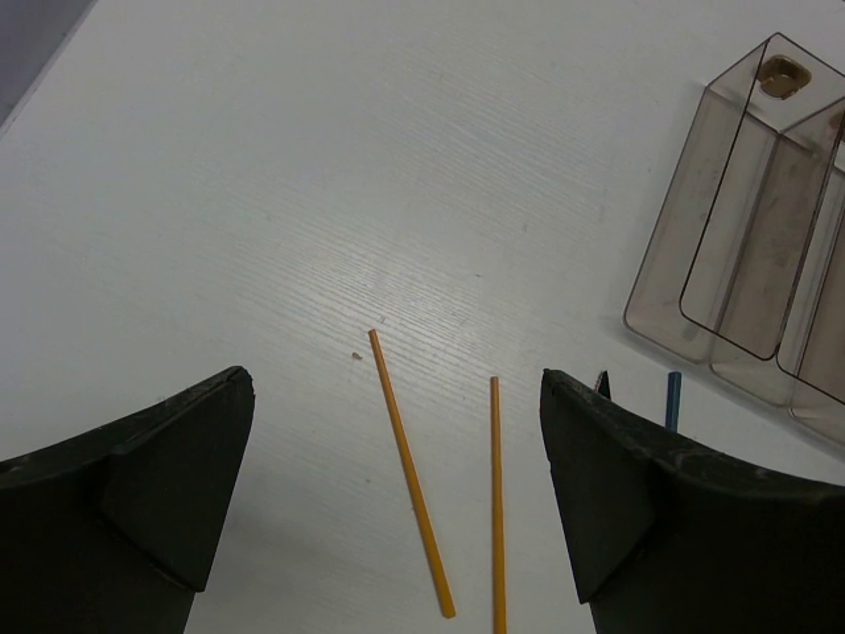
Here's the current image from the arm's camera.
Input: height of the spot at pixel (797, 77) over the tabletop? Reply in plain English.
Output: The spot at pixel (797, 77) is 41 millimeters above the tabletop.
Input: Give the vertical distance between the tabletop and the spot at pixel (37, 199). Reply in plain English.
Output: Relative to the tabletop, the height of the spot at pixel (37, 199) is 0 millimeters.
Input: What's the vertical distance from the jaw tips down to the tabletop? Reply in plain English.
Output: The tool tip's height over the tabletop is 190 millimeters.
